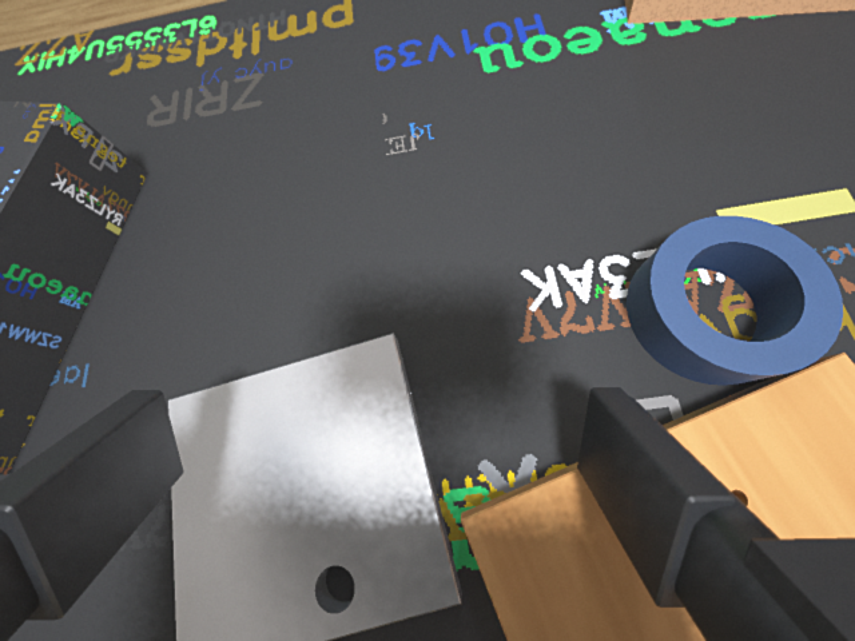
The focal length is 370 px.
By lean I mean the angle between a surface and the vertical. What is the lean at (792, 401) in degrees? 90
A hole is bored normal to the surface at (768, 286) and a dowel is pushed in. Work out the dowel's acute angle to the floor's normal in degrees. 90
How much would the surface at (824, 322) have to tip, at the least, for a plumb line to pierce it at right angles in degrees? 0
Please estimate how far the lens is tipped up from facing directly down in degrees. 19
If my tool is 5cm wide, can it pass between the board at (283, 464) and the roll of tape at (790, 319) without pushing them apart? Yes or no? Yes
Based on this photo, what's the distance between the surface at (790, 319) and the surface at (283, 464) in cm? 16
